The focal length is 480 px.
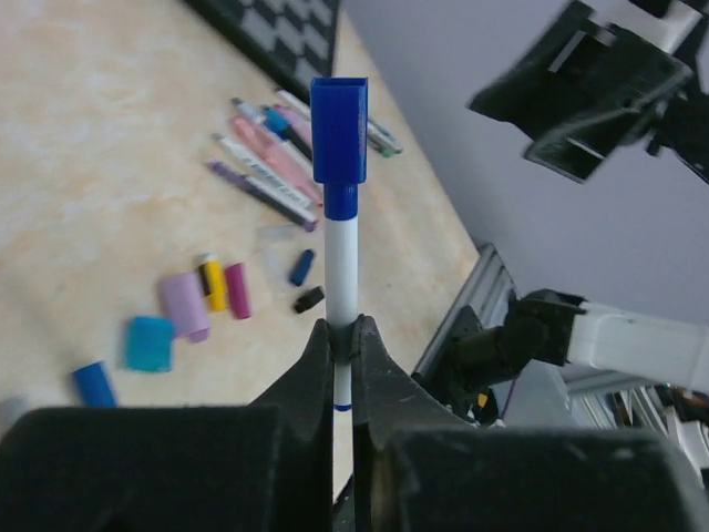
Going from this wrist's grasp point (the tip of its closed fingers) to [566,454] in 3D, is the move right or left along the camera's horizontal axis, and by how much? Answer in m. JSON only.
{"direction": "right", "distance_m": 0.017}

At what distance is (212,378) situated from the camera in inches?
12.52

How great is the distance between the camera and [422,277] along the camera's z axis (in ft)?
1.972

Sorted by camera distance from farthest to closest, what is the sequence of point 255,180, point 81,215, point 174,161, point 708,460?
point 708,460
point 255,180
point 174,161
point 81,215

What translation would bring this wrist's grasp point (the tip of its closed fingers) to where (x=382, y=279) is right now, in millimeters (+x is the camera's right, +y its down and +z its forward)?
(33, -4, 378)

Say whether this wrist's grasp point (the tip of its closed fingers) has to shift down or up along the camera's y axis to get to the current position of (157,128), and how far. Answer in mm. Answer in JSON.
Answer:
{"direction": "up", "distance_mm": 124}

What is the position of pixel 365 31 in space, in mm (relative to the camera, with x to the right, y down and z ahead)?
(17, -375, 763)

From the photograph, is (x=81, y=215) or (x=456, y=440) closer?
(x=456, y=440)

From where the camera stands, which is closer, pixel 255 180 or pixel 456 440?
pixel 456 440

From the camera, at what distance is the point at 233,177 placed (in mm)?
394

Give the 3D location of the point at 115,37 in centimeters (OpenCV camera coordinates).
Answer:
(-18.2, -17.4, 35.9)

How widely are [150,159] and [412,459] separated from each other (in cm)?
35.6

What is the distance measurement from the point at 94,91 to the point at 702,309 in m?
0.837

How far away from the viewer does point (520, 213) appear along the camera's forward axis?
789mm

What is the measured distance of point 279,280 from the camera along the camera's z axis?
402mm

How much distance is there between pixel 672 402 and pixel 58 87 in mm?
1575

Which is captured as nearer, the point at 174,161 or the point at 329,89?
the point at 329,89

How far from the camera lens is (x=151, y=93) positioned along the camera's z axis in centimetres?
36.7

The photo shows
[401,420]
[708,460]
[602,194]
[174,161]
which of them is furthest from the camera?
[708,460]

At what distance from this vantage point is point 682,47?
385 millimetres

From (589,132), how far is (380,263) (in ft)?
0.819

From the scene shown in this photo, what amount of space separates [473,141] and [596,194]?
20.4cm

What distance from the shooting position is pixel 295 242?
0.435 metres

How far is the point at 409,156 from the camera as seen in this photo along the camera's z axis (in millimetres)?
703

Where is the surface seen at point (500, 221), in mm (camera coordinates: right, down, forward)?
(245, -75, 807)

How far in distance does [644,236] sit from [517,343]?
37.1cm

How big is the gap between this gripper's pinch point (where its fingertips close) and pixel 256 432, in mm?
115
